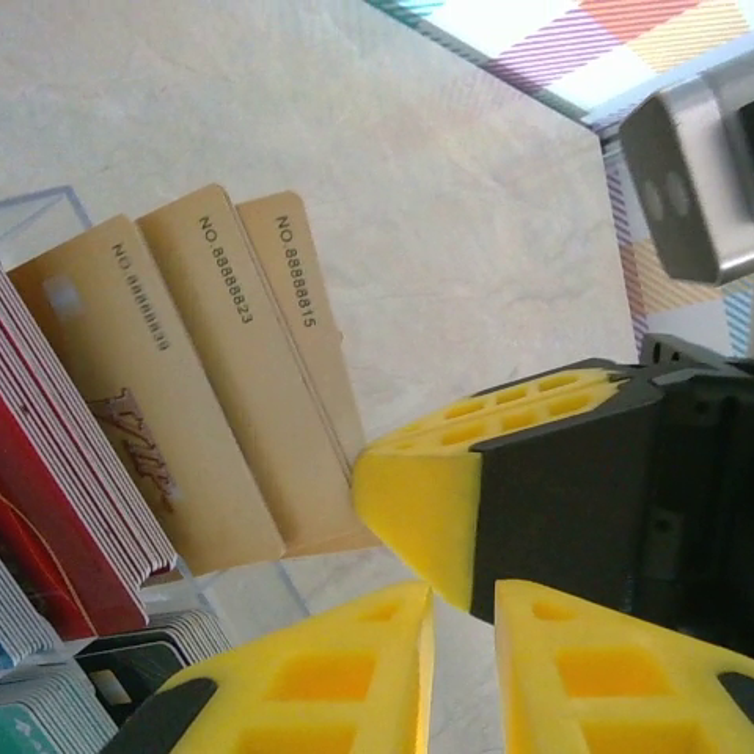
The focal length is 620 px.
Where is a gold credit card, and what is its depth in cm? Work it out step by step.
Position in the image: (99, 302)
Opposite edges: (68, 242), (236, 564)
Size in the image = √((236 - 68)² + (564 - 242)²) = 363 px
Physical size ≈ 8.4 cm
Distance = focal length × physical size / size in the image = 620 × 8.4 / 363 = 14.3 cm
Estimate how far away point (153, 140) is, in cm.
26.6
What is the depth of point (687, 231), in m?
0.128
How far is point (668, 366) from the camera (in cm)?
13.8
